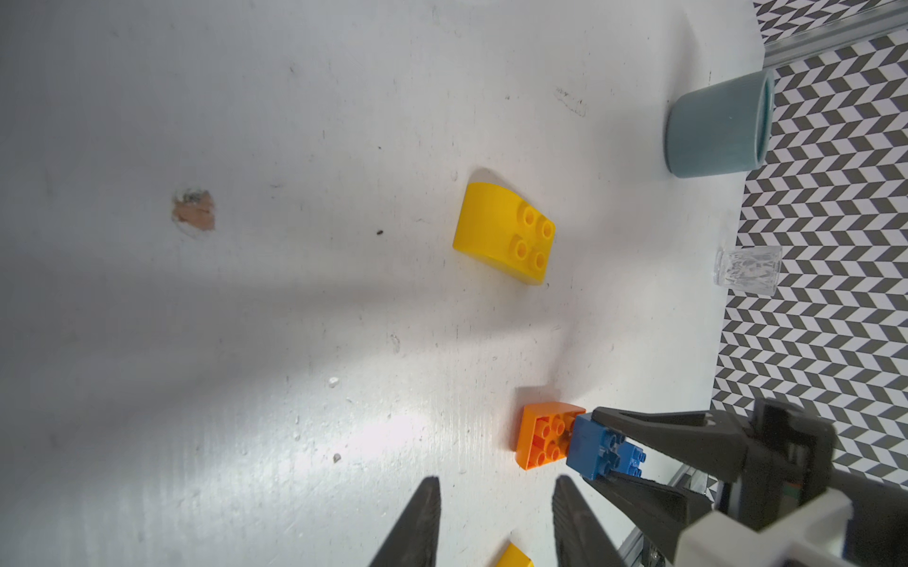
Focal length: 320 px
<question>which way to slide the blue brick seen at 597,451 so it lines up with the gripper, left or right in the photo?</question>
<answer>Left.</answer>
<question>which way do i move the gripper sideways to line up with the curved yellow brick seen at 502,230?</question>
<answer>Right.</answer>
<question>Direction to move the orange brick seen at 540,437 so it's aligned with the gripper (right/left, image frame)?</question>
<answer>Left.</answer>
<question>In the image, to move the orange brick seen at 540,437 to the curved yellow brick seen at 502,230, is the direction down or up?</question>
<answer>Up.</answer>
<question>With the curved yellow brick seen at 502,230 as the fixed target, is the blue brick seen at 597,451 moved down or up in the image?</question>
<answer>Up.</answer>
